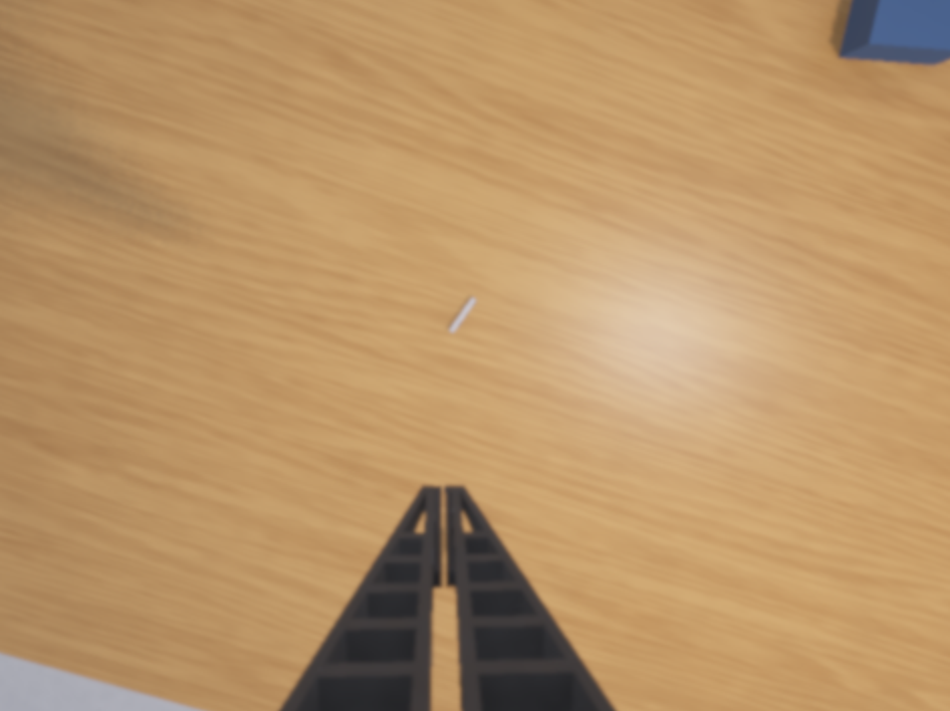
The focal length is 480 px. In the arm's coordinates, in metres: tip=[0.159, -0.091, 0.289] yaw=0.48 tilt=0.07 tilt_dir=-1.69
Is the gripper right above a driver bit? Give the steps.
Driver bit: pixel (462, 314)
Going straight down, the gripper lands at: (452, 327)
Offset right in the picture ≈ 0.009 m
Offset up in the picture ≈ 0.011 m
Picture right, in the arm's axes = (cos(yaw), sin(yaw)) = (cos(0.48), sin(0.48)) = (0.887, 0.462)
Picture up, in the arm's axes = (-sin(yaw), cos(yaw)) = (-0.462, 0.887)
Move = offset right · picture right + offset up · picture up = 0.009 · (0.887, 0.462) + 0.011 · (-0.462, 0.887) = (0.003, 0.014) m
Target = tip + move = (0.159, -0.091) + (0.003, 0.014) = (0.162, -0.077) m
Distance to move = √(0.003² + 0.014²) = 0.014 m
Lined up (within 0.02 m)? 0.014 < 0.02, so yes
